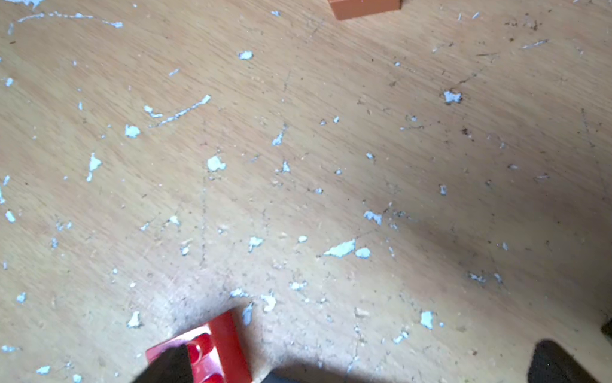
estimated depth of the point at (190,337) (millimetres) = 183
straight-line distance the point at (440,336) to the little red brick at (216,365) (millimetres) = 94
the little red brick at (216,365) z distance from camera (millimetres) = 180
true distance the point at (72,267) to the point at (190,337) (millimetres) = 83
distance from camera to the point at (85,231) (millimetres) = 222
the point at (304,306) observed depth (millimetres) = 190
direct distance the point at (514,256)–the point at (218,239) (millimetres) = 134
